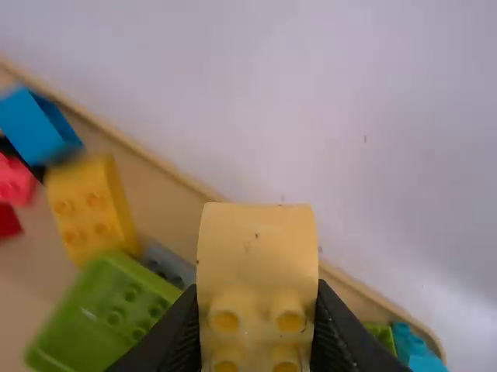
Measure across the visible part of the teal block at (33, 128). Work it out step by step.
True span ≈ 3.0 cm
Endpoints: (12, 144), (59, 110)
Apparent span = √((59 - 12)² + (144 - 110)²) = 58 px
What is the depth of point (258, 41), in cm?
17.7
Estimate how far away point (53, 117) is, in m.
0.15
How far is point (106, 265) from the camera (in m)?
0.15
